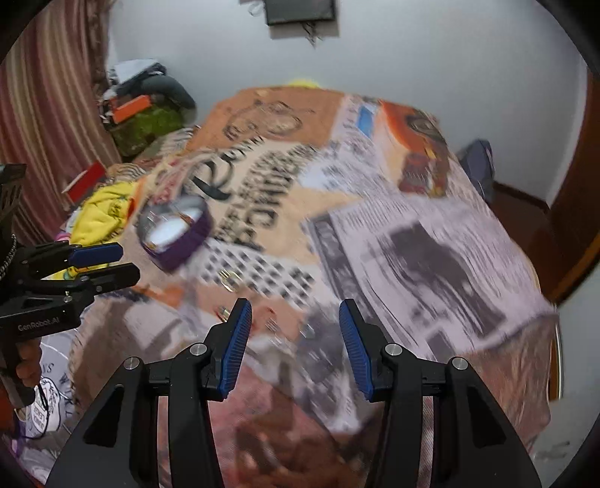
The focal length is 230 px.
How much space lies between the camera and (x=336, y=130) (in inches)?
21.83

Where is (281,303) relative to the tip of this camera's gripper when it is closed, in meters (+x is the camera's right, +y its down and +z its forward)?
(-0.012, 0.017, 0.090)

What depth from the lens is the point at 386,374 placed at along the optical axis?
6.7 cm

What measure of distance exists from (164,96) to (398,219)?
178.0 cm

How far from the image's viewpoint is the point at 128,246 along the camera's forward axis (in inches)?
10.74

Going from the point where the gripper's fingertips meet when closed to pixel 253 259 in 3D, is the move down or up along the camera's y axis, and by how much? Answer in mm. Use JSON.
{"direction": "up", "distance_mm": 25}

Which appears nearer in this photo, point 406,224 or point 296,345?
point 296,345

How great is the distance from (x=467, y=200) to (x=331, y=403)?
415 millimetres

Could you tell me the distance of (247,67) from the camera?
1.164 metres

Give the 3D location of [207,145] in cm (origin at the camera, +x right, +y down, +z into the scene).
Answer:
(-23.1, -28.1, 55.9)

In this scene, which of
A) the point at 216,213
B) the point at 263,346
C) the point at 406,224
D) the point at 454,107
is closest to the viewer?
the point at 263,346

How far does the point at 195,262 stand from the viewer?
251 mm

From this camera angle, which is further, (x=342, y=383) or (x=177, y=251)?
(x=177, y=251)

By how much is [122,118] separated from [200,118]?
25.43 inches

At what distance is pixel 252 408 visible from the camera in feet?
0.492

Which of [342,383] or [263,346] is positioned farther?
[263,346]

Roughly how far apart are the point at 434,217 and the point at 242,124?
1.914 ft

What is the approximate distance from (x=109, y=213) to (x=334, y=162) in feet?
1.838

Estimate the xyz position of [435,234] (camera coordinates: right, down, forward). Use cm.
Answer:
(17.4, -1.7, 24.3)

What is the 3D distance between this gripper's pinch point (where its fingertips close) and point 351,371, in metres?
0.082

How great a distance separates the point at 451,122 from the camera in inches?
41.20

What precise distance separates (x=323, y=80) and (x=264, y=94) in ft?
2.463

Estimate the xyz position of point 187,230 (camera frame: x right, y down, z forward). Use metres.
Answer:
(-0.116, -0.020, 0.238)

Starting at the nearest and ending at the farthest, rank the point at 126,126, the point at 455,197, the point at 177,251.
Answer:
the point at 177,251 → the point at 455,197 → the point at 126,126

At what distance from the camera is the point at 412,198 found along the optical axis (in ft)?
0.975

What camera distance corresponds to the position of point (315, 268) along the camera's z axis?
0.801ft

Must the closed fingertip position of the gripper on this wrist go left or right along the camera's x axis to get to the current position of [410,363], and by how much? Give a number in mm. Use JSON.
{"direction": "right", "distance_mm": 41}
